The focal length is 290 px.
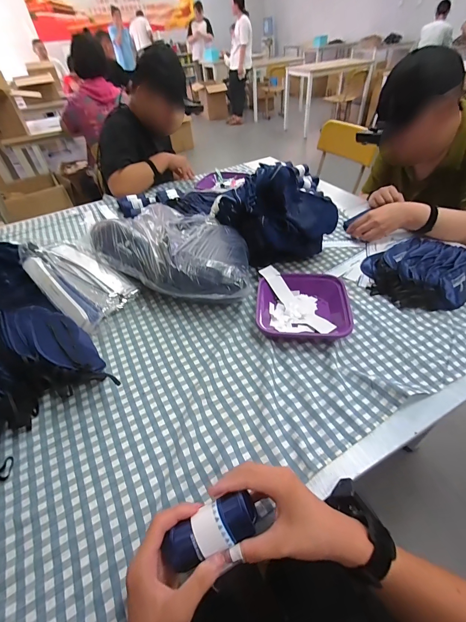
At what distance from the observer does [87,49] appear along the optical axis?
1.859 m

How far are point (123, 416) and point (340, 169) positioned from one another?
1808 millimetres

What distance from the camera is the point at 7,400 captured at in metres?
0.460

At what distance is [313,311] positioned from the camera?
2.064 ft

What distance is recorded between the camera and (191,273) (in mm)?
598

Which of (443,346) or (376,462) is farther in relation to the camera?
(443,346)

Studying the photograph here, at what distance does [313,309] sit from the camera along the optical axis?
0.633 m

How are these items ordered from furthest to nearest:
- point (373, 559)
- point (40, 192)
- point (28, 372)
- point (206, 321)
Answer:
point (40, 192) → point (206, 321) → point (28, 372) → point (373, 559)

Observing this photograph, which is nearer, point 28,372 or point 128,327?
point 28,372

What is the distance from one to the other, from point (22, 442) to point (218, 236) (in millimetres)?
537

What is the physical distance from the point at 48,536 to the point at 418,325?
0.693 m

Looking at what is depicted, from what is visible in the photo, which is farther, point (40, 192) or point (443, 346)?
point (40, 192)

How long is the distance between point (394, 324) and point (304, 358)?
208 millimetres

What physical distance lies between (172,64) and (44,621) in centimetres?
146.1

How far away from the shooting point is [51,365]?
476mm

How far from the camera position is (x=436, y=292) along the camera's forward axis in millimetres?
591

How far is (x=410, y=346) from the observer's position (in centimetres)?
54.9

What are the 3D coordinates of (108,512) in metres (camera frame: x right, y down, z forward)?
(-0.165, 0.268, 0.391)

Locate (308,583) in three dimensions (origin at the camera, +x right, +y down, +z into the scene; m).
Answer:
(0.148, 0.530, 0.573)

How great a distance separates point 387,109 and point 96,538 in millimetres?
1181

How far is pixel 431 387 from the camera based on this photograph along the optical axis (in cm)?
48.4

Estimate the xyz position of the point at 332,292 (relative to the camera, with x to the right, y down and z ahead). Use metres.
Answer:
(0.218, -0.041, 0.645)

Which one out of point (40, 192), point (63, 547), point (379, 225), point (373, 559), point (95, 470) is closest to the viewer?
point (373, 559)
